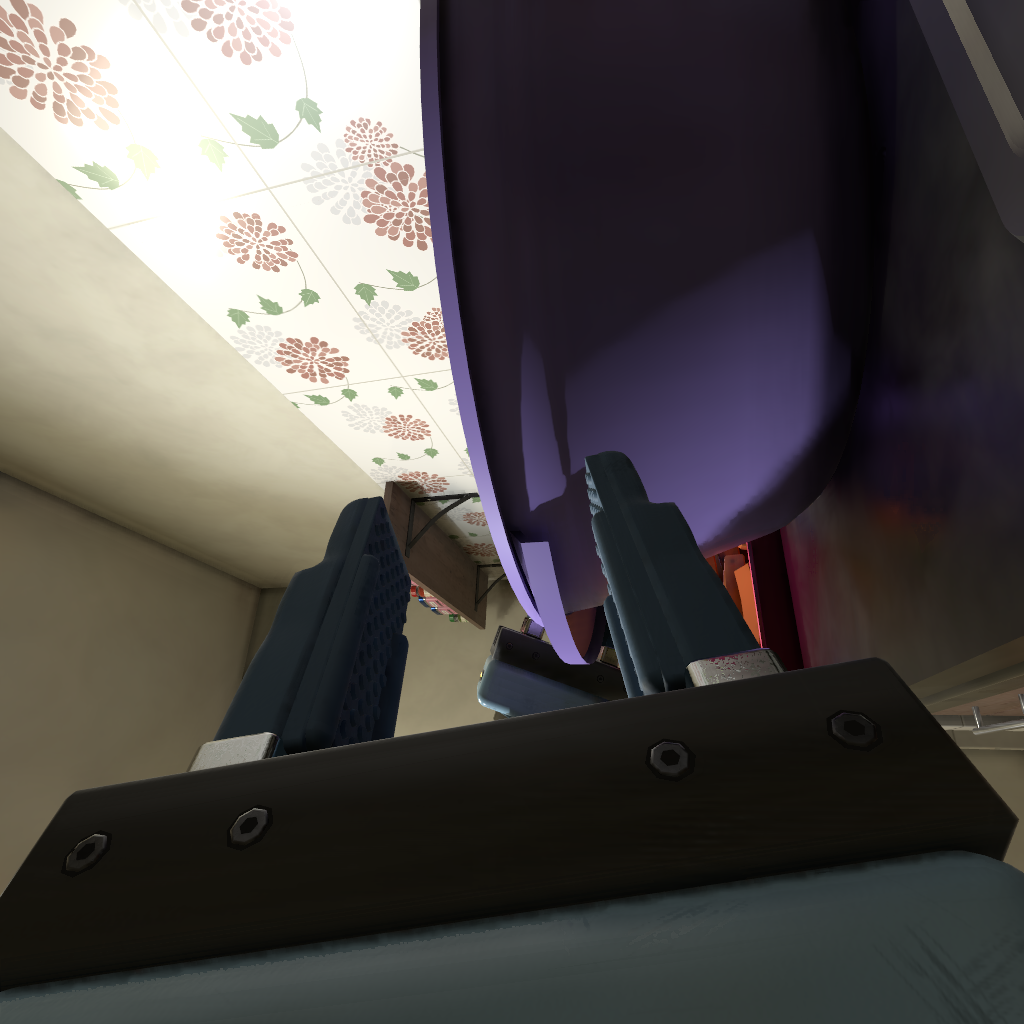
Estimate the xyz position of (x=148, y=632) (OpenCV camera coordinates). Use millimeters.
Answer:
(-1210, 401, 1968)

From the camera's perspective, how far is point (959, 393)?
0.157m

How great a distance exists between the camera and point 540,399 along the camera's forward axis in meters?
0.189

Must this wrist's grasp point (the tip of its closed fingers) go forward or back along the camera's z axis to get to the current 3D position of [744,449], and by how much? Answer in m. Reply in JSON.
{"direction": "forward", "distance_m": 0.061}

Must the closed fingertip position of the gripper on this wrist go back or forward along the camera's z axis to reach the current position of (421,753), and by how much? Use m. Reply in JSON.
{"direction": "back", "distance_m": 0.089}

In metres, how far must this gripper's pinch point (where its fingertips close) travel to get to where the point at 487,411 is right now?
0.051

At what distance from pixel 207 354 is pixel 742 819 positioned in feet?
4.030

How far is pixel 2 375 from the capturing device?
3.843 feet

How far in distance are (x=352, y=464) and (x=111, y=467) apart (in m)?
0.642

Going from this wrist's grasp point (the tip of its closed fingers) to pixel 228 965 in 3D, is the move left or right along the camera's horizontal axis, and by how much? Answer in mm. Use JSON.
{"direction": "left", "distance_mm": 19}

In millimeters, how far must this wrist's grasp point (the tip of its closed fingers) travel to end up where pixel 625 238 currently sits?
99

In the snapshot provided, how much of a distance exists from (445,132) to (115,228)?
88.3cm

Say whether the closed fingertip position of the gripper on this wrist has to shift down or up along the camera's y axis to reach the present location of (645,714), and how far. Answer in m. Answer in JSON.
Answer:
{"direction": "down", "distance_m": 0.019}

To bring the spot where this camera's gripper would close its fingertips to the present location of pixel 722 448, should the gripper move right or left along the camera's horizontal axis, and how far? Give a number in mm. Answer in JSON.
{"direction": "right", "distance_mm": 80}

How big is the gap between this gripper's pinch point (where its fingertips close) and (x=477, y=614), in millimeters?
1932

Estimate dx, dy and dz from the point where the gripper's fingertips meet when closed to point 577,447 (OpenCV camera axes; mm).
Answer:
(27, -25, 48)

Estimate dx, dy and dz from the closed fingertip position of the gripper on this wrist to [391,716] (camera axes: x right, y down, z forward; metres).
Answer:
(-0.019, 0.037, -0.038)

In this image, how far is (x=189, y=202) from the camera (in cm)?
77.9

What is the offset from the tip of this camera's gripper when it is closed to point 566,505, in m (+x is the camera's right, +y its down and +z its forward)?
(0.024, -0.005, 0.058)

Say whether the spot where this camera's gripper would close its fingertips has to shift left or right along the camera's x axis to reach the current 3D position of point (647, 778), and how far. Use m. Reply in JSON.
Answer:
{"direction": "right", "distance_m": 0.018}
